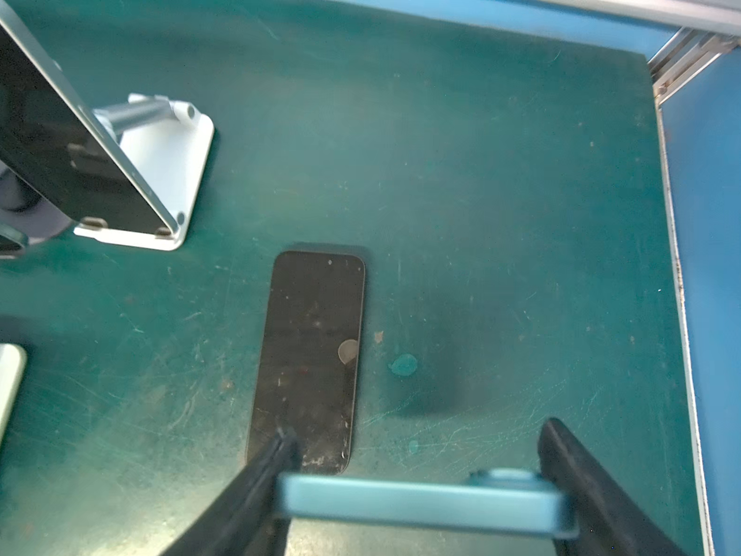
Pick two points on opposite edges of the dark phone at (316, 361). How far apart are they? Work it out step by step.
Physical size: about 7.1 cm
Opposite edges: (260, 353), (357, 367)
Size in pixels = sqrt((357 - 260)^2 + (367 - 353)^2) = 98 px
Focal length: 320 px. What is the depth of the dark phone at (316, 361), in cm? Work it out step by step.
Distance = focal length * physical size / size in pixels = 320 * 7.1 / 98 = 23.2 cm
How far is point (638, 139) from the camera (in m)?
0.312
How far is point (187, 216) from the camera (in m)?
0.246
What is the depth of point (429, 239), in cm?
26.8
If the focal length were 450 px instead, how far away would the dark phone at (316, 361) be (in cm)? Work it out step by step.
Distance = focal length * physical size / size in pixels = 450 * 7.1 / 98 = 32.6 cm
